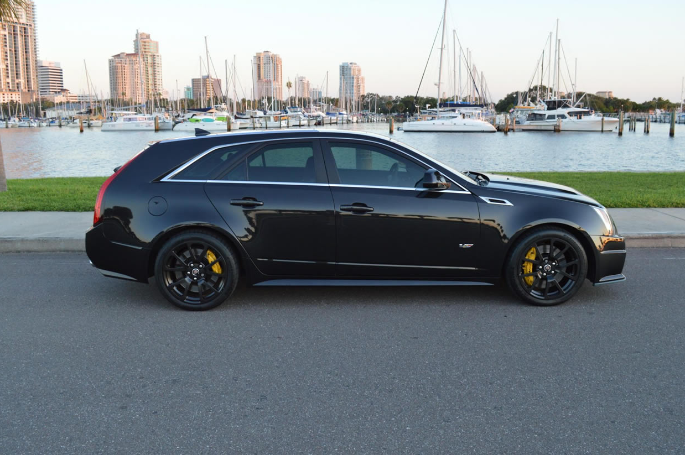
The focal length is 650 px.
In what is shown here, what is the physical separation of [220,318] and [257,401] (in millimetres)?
1828

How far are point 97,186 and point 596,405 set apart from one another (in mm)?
12716

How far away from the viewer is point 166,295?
584cm

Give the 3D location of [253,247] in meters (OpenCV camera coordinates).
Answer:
(-0.80, 0.18, 5.87)

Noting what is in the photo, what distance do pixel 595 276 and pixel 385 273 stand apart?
6.39 feet

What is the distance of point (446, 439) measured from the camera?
11.4ft

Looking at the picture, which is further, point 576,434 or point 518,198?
point 518,198

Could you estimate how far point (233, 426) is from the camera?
11.8 ft

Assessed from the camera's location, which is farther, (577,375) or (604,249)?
(604,249)

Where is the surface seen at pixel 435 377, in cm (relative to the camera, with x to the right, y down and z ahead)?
(61, 99, 431)

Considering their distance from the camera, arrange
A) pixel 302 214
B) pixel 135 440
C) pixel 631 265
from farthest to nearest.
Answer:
pixel 631 265 > pixel 302 214 > pixel 135 440

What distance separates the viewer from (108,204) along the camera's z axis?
595 centimetres

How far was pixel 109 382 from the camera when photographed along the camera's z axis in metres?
4.22

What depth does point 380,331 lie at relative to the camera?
17.3 ft

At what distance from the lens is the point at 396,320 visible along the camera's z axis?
5576 mm

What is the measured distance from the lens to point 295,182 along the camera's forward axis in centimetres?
598

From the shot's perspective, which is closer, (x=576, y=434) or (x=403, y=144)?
(x=576, y=434)

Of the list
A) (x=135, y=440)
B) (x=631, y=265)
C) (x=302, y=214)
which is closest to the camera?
(x=135, y=440)

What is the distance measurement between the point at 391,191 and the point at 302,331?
61.0 inches

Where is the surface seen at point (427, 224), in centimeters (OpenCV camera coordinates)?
(77, -3, 588)

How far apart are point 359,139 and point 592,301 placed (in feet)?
8.75

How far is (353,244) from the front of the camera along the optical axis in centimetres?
588

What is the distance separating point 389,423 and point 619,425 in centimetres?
127
